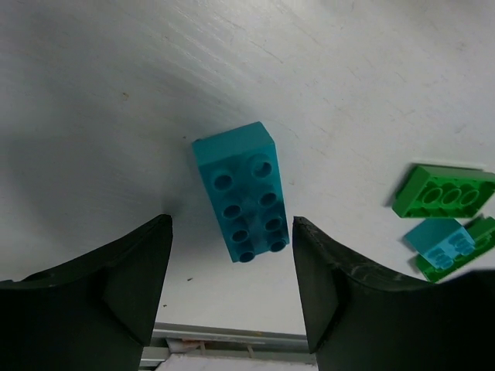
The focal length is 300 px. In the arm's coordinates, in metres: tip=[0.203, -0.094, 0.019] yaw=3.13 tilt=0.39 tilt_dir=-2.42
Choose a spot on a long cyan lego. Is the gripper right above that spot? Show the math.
Long cyan lego: pixel (244, 194)
Going straight down, the gripper lands at: (230, 222)
Error right in the image ≈ 0.004 m
Error up in the image ≈ 0.026 m
Image right, in the arm's axes = (cos(yaw), sin(yaw)) = (cos(3.13), sin(3.13)) = (-1.000, 0.012)
Image up, in the arm's axes = (-sin(yaw), cos(yaw)) = (-0.012, -1.000)
Move = error right × image right + error up × image up = 0.004 × (-1.000, 0.012) + 0.026 × (-0.012, -1.000) = (-0.004, -0.026) m
New position = tip + move = (0.203, -0.094) + (-0.004, -0.026) = (0.199, -0.120) m
Length of the move = √((-0.004)² + (-0.026)²) = 0.026 m
Lined up (within 0.02 m)? 0.026 ≥ 0.02, so no
